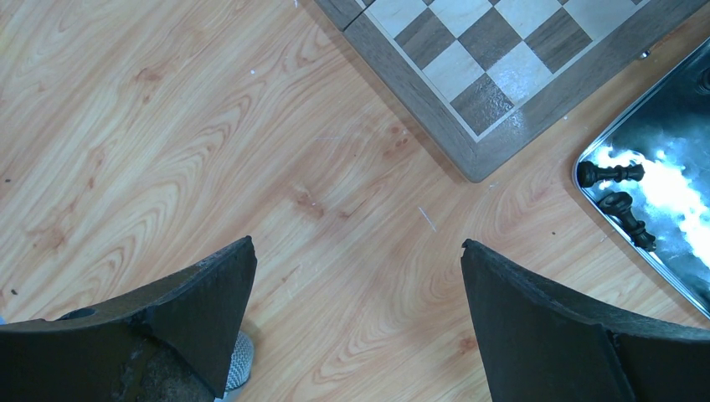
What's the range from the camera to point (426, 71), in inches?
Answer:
About 10 in from the camera.
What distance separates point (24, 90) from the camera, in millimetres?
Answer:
I'd estimate 336 mm.
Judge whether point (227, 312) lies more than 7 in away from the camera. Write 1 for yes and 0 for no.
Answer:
0
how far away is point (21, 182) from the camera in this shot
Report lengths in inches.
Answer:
Close to 14 in.
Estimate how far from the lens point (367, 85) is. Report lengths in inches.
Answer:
Its depth is about 11 in.
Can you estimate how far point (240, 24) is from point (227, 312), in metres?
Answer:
I'd say 0.26 m.
